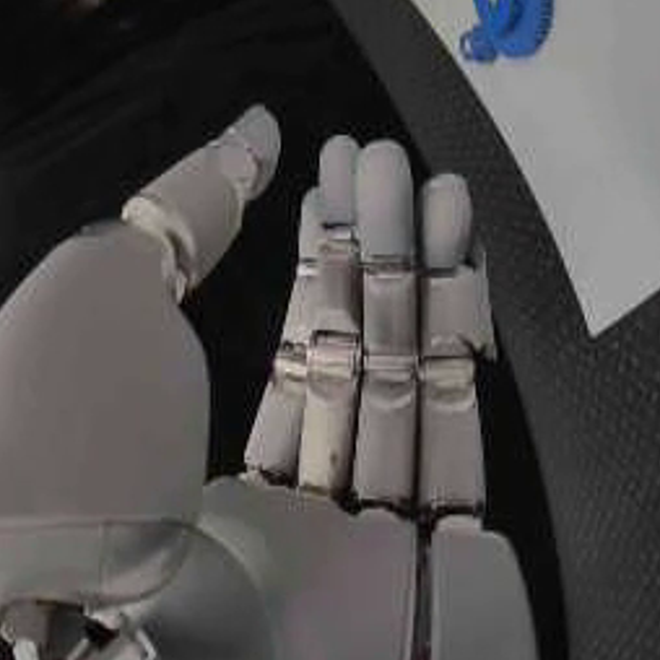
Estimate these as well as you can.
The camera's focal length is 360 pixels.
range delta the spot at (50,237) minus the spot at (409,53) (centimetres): 49.2
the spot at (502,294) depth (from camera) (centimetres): 30.9
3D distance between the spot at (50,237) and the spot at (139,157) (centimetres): 36.2
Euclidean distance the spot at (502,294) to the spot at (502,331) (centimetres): 3.2
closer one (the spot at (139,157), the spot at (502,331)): spot at (502,331)
